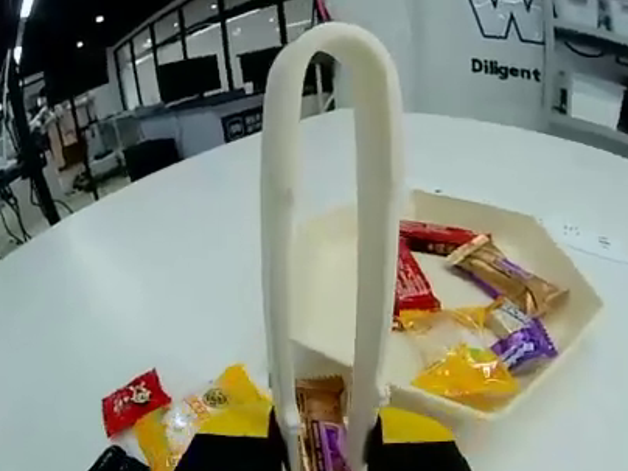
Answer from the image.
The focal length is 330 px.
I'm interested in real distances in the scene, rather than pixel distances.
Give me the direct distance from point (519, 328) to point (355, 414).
~12.3 centimeters
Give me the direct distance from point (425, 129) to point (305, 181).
~39.1 centimeters
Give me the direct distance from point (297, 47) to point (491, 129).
~80.3 centimeters
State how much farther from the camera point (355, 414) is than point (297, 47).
~2.6 centimeters
